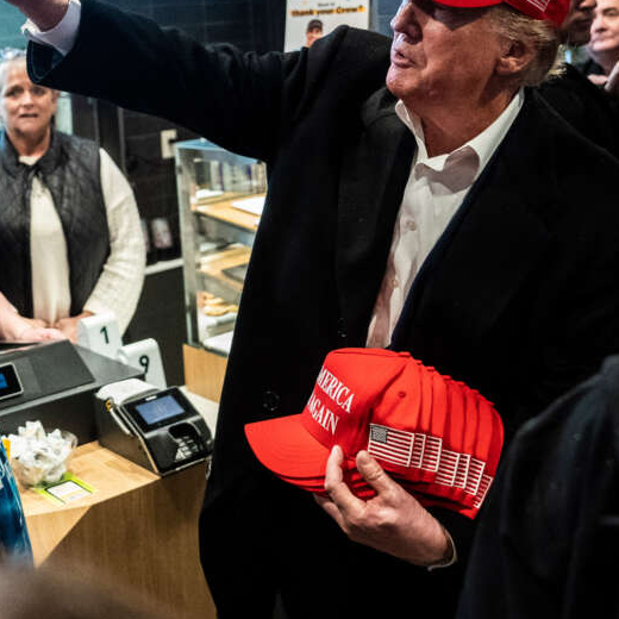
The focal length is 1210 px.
Let me check the distance from the spot at pixel <501, 102> to the glass display case at pixel <216, 233>. In feet, please. Round it.

Roughly 5 ft in a straight line.

Guess how far the glass display case at pixel <216, 233> is from the lens. In feet, please. Round it.

The glass display case at pixel <216, 233> sits about 9 ft away.

How far does the camera sit from the spot at pixel <75, 239>? In feet, please. Round it.

Maybe 9 ft.

For this image, determine the depth of the spot at pixel <441, 466>. In feet, please. Round it.

About 4 ft.

How far from the camera would you say the spot at pixel <501, 102> is? In feet, please. Round it.

I'd estimate 5 ft.

Please determine how far apart the spot at pixel <75, 239> and the spot at pixel <441, 466> are. In feet, please. Round it.

About 5 ft.

What is the distance between the camera and the spot at pixel <349, 443>? In feet, please. Round it.

It's roughly 4 ft from the lens.

